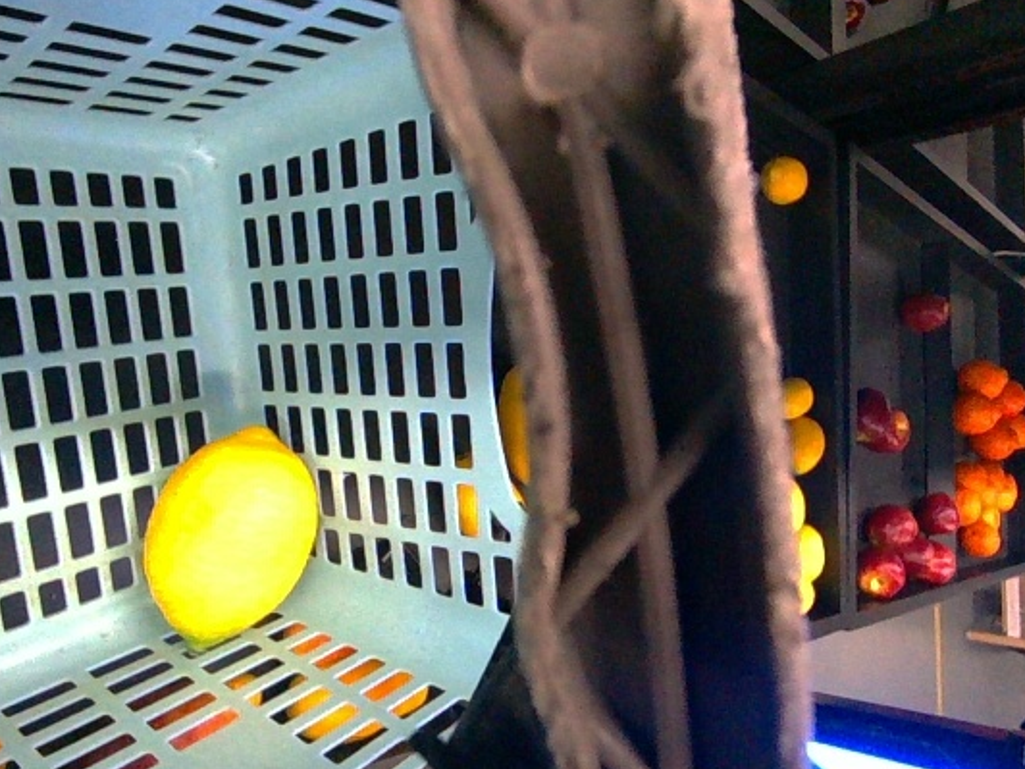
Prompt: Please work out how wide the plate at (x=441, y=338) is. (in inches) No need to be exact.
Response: plate not visible

Prompt: Locate a lemon and estimate the distance from the camera (inches).
Response: (x=234, y=530), 12 inches

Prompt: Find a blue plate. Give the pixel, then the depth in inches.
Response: not found

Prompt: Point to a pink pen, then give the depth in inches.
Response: pink pen not visible

